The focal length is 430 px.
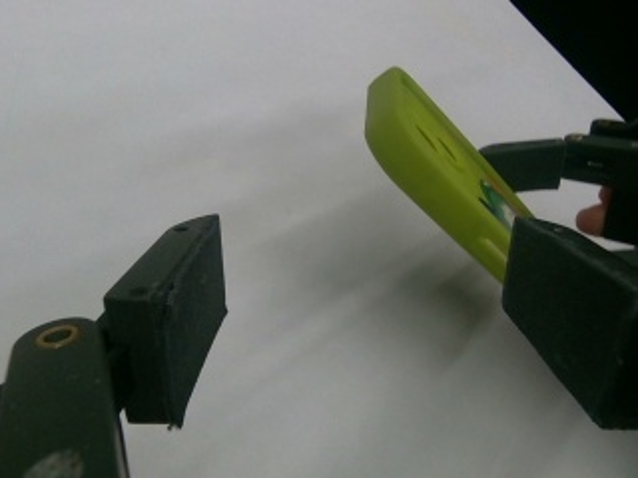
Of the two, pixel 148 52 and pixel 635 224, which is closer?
pixel 635 224

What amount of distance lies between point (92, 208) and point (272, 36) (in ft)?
0.565

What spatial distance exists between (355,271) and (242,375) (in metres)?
0.080

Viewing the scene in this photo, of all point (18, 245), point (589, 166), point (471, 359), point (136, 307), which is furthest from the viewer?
point (471, 359)

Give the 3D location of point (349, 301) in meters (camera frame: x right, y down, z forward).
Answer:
(0.015, 0.032, 0.218)

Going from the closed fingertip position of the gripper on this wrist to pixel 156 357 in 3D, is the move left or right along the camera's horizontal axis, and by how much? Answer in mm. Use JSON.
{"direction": "left", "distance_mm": 35}

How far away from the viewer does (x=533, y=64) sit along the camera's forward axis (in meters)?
0.417

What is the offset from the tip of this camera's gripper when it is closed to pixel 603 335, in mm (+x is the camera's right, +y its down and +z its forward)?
(35, 13, -44)

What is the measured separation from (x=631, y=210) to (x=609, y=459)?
143mm

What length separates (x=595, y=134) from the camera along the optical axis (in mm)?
207

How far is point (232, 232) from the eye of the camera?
0.211 meters

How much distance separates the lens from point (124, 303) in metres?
0.065

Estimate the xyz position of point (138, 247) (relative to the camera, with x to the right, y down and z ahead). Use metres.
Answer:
(-0.079, 0.004, 0.190)

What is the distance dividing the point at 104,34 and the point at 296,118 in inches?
4.48

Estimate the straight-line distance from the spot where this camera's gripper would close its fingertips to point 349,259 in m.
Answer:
0.119

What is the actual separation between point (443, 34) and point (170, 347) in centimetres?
39.0

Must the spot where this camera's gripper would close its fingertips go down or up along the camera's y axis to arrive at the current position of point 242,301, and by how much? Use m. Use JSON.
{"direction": "down", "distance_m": 0.026}

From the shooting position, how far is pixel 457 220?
133 millimetres

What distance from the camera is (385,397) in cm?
20.2

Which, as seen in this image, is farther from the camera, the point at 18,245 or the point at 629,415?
the point at 18,245

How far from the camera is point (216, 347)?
0.182 m

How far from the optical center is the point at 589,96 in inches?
16.96

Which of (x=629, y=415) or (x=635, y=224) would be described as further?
(x=635, y=224)

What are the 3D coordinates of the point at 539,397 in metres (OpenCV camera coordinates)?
(0.122, 0.088, 0.237)

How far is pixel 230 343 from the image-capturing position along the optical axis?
186mm

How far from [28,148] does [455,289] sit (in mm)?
226

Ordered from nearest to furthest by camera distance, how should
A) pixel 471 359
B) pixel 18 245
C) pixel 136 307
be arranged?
pixel 136 307 → pixel 18 245 → pixel 471 359
